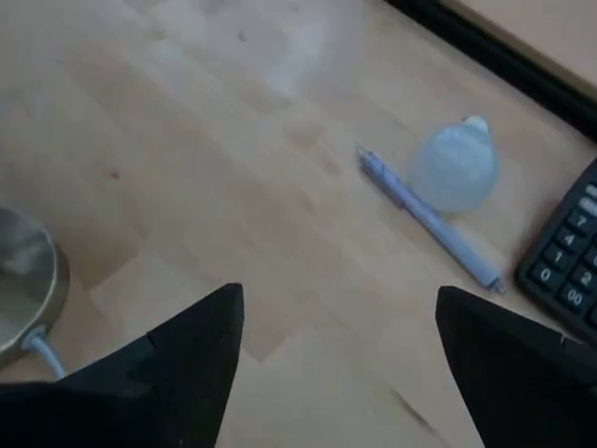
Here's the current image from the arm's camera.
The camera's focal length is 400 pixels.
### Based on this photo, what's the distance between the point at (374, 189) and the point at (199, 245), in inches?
5.4 in

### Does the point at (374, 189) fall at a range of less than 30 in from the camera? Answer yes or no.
yes

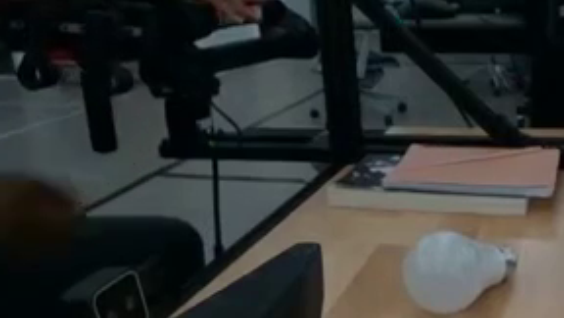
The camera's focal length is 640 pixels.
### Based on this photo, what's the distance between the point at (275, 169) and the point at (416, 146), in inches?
8.2 in

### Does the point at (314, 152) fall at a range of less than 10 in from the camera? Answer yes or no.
no

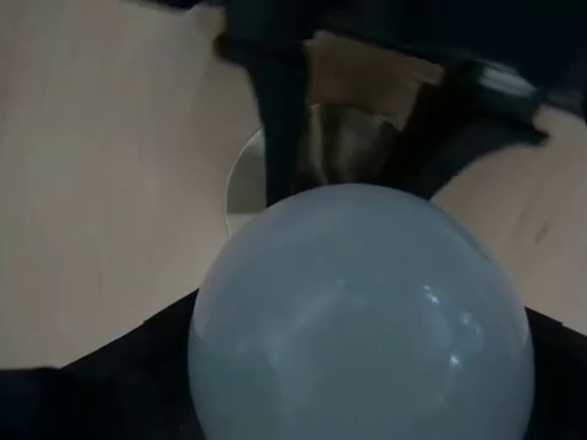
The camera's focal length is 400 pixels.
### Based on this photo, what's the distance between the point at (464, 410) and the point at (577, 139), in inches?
7.4 in

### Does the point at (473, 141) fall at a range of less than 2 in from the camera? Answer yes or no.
no

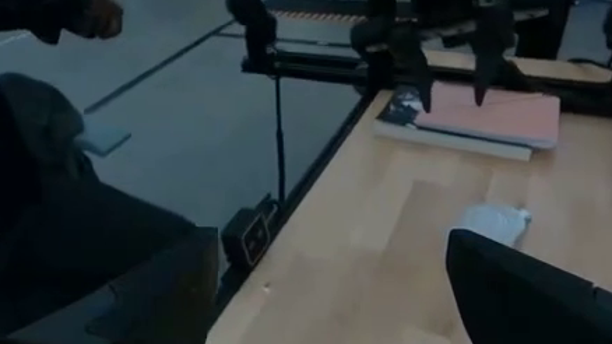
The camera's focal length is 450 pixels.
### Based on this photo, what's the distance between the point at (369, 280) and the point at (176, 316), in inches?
16.1 in

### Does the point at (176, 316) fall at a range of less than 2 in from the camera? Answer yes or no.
no

